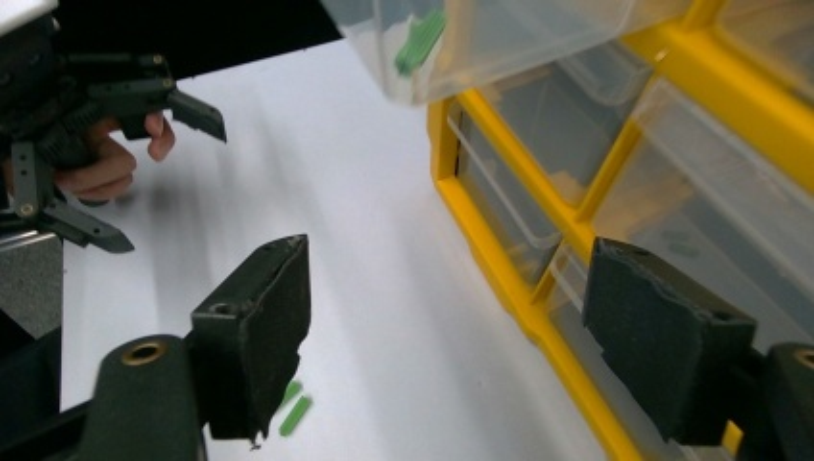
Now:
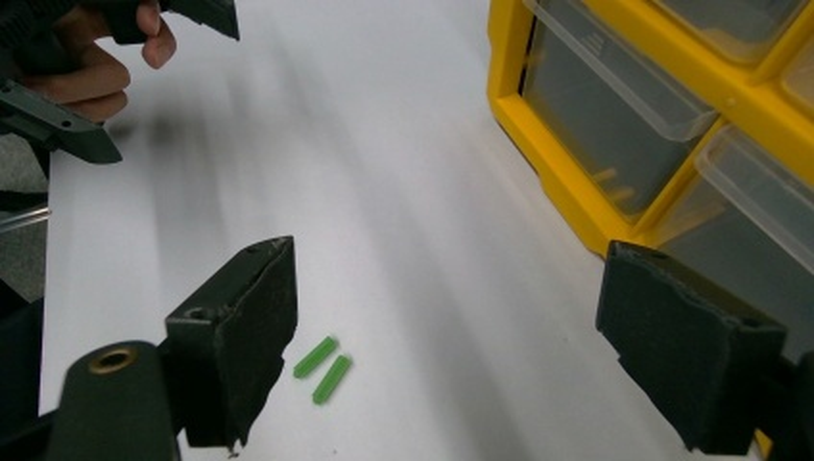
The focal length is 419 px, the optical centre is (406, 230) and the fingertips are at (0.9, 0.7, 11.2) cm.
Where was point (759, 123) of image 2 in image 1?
[580, 249]
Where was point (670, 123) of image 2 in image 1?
[536, 237]
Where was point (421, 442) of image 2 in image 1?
out of view
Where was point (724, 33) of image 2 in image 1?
[568, 176]
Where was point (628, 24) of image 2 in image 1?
[510, 160]
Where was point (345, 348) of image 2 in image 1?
[307, 389]
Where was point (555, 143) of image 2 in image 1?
[481, 220]
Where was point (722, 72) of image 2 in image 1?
[561, 209]
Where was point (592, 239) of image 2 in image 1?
[505, 300]
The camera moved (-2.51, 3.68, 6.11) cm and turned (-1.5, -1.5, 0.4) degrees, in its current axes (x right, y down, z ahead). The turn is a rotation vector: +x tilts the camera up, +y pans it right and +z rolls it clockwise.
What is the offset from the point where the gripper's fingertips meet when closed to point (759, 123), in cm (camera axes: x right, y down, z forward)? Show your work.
Match in image 1: (580, 249)
Lens distortion: small
Without the rotation = (580, 249) rotated by (1.5, 1.5, -0.4) degrees = (593, 237)
Disparity in x = 593 - 759 = -166 px
Pixels from centre = 593 - 406 = 187 px
Depth = (focal length * move right - pixels from centre * move ahead) / disparity = (419 * (-2.51) - 187 * 6.11) / (-166) = (-1051.69 - 1142.57) / (-166) = -2194.26 / (-166) = 13.2 cm
Right of the camera = (x - centre x) * depth / focal length = (759 - 406) * 13.2 / 419 = 11.1 cm
Down from the camera = (y - centre y) * depth / focal length = (123 - 230) * 13.2 / 419 = -3.4 cm
Offset = (right, down, depth) - fingertips = (11.1, -3.4, 13.2) - (0.9, 0.7, 11.2) = (10.2, -4.1, 2.0) cm
Would closing now pinch that exact spot? no
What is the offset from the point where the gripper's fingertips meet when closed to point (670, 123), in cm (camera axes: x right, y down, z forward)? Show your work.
Match in image 1: (536, 237)
Lens distortion: small
Without the rotation = (536, 237) rotated by (1.5, 1.5, -0.4) degrees = (548, 225)
Disparity in x = 548 - 670 = -122 px
Pixels from centre = 548 - 406 = 142 px
Depth = (focal length * move right - pixels from centre * move ahead) / disparity = (419 * (-2.51) - 142 * 6.11) / (-122) = (-1051.69 - 867.62) / (-122) = -1919.31 / (-122) = 15.7 cm
Right of the camera = (x - centre x) * depth / focal length = (670 - 406) * 15.7 / 419 = 9.9 cm
Down from the camera = (y - centre y) * depth / focal length = (123 - 230) * 15.7 / 419 = -4.0 cm
Offset = (right, down, depth) - fingertips = (9.9, -4.0, 15.7) - (0.9, 0.7, 11.2) = (9.0, -4.7, 4.5) cm
Would closing now pinch that exact spot? no
